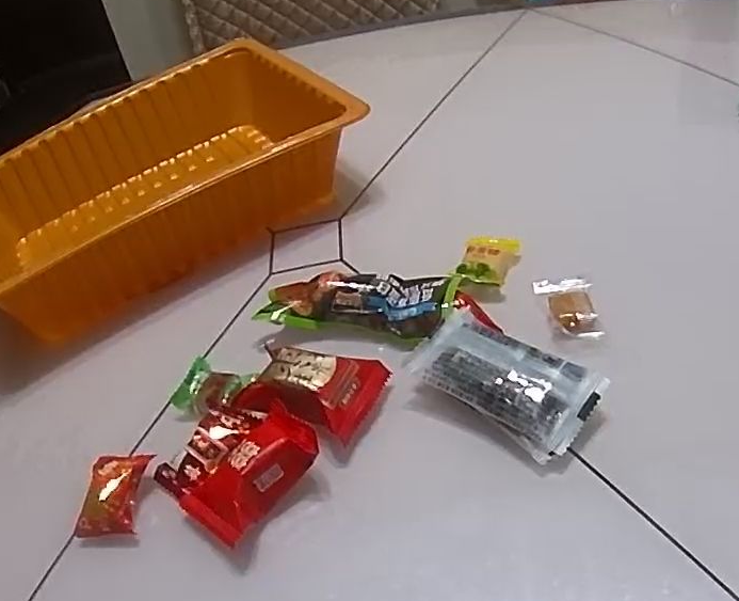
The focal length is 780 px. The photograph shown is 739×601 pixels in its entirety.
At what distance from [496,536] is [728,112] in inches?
15.95

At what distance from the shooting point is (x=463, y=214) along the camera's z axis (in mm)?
501

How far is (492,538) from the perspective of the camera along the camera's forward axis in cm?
32.1

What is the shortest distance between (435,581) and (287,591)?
0.064 meters

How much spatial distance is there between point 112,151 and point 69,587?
0.377m

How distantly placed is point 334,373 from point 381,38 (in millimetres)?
484

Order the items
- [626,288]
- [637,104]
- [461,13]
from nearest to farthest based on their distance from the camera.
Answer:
[626,288]
[637,104]
[461,13]

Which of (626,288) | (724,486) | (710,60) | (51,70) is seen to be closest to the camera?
(724,486)

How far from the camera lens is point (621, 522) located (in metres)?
0.314

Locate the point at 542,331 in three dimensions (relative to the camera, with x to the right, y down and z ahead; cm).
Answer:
(9.0, 1.5, 40.9)

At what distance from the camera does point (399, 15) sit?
1.323 metres

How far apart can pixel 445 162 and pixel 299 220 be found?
0.359 feet

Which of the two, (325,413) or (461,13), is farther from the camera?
(461,13)

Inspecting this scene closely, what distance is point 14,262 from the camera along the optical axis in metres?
0.567

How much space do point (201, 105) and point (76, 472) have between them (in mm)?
341

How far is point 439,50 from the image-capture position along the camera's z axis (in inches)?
28.06

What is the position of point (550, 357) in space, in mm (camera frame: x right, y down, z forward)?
(83, 25, 360)

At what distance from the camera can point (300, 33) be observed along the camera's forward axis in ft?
4.418

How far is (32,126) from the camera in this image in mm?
2782

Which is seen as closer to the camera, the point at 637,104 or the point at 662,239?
the point at 662,239

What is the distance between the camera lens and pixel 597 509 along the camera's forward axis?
32.1 cm

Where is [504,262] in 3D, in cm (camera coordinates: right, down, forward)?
(7.5, -2.3, 44.5)

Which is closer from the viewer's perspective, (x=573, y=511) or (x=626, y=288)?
(x=573, y=511)
